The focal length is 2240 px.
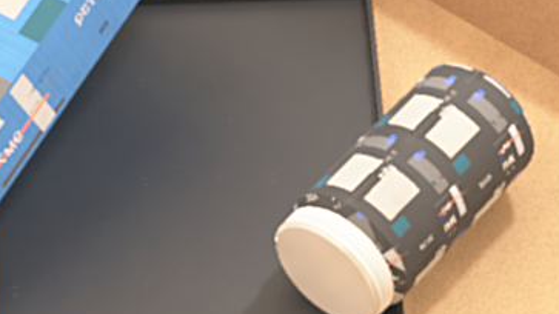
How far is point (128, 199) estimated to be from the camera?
46.91 inches

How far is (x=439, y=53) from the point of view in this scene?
1262 millimetres

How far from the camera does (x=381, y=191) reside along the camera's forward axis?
3.636ft

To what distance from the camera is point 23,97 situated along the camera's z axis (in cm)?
111.1
